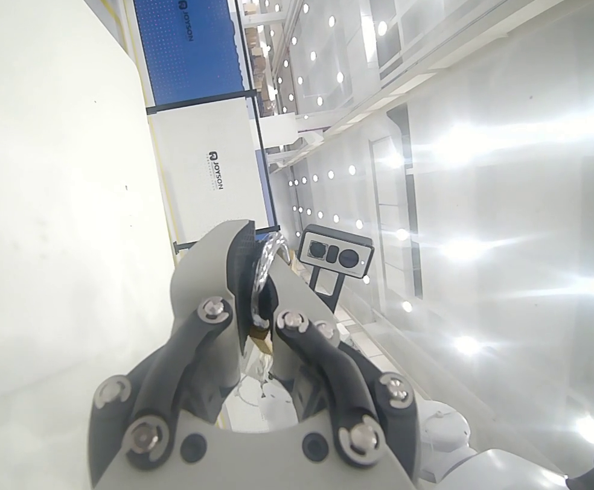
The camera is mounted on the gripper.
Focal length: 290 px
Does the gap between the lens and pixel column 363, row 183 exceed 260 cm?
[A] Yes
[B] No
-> A
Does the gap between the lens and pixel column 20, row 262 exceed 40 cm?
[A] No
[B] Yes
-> A
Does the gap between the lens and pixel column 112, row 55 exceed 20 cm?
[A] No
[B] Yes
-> B
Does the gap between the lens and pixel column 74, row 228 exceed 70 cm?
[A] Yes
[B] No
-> B
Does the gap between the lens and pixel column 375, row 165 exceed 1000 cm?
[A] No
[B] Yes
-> A
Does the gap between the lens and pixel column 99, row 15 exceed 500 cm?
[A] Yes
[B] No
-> B
